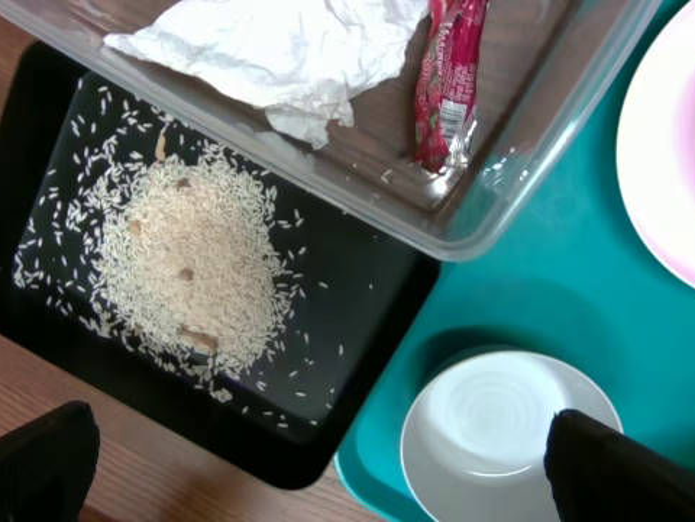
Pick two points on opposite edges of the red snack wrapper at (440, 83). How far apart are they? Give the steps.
True size ≈ 3.0 cm
Opposite edges: (418, 82), (476, 87)
Size in pixels = √((476 − 418)² + (87 − 82)²) = 58 px
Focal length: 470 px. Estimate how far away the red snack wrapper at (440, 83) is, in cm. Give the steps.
Distance = focal length × true size ÷ size in pixels = 470 × 3.0 ÷ 58 = 24.3 cm
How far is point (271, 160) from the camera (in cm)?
21.1
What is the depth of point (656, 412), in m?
0.296
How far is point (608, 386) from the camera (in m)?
0.297
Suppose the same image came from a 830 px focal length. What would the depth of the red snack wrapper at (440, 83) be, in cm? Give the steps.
Distance = focal length × true size ÷ size in pixels = 830 × 3.0 ÷ 58 = 42.9 cm
